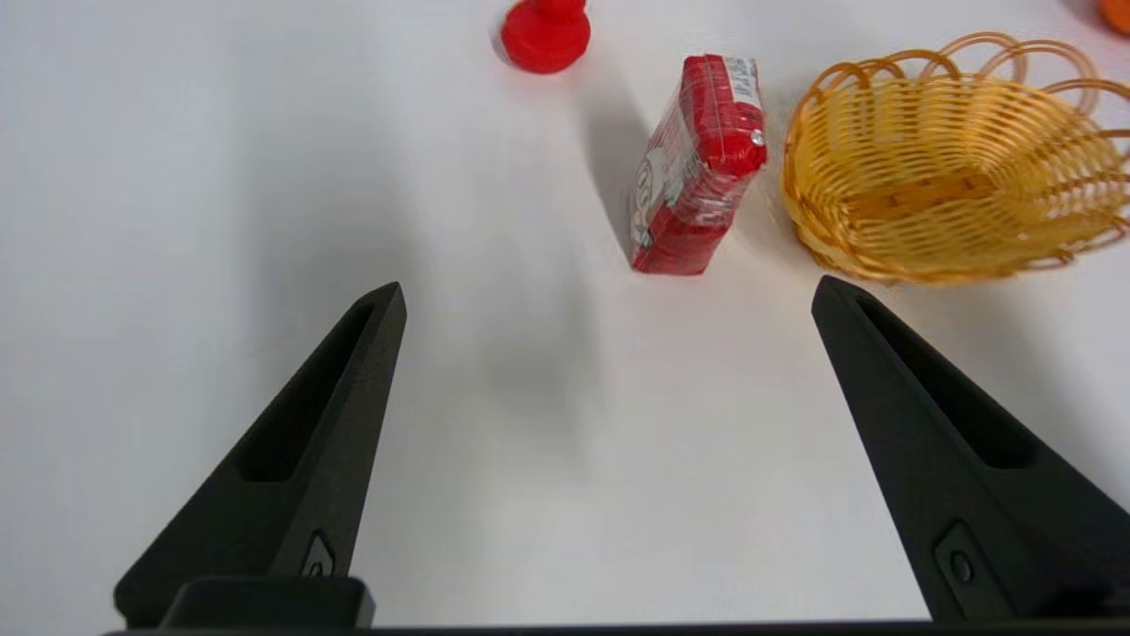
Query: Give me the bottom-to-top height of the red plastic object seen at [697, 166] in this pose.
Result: 9.0 cm.
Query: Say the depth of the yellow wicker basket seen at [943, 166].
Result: 29.1 cm.
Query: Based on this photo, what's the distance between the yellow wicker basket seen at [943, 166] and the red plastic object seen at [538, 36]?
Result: 21.9 cm.
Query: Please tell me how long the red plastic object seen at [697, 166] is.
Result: 9.5 cm.
